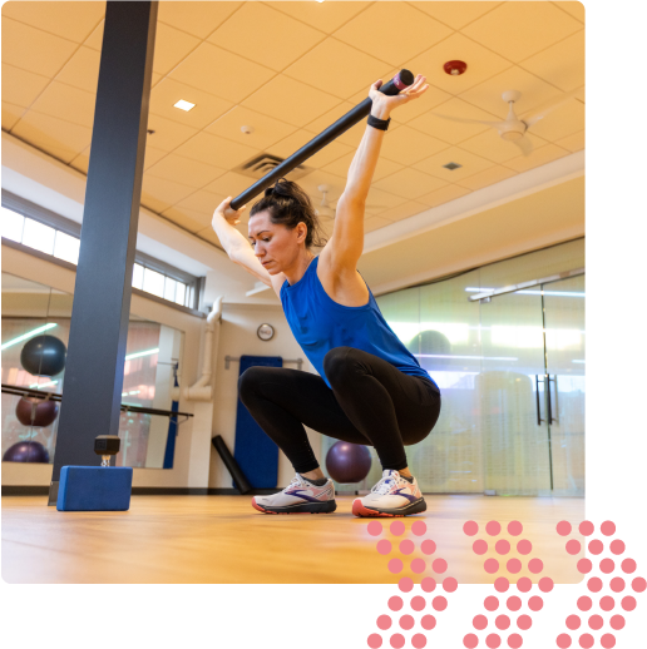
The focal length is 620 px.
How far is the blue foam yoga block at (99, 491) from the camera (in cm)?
189.6
